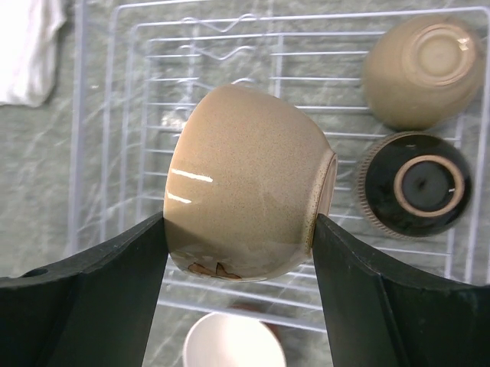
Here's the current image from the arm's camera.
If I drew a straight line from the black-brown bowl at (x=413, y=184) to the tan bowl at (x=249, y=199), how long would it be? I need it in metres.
The actual distance between the black-brown bowl at (x=413, y=184) and the tan bowl at (x=249, y=199) is close to 0.19 metres.
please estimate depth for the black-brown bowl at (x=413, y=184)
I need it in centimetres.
In camera coordinates, the black-brown bowl at (x=413, y=184) has a depth of 26 centimetres.
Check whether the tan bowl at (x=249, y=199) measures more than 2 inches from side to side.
Yes.
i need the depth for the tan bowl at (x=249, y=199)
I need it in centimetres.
The tan bowl at (x=249, y=199) lies at roughly 13 centimetres from the camera.
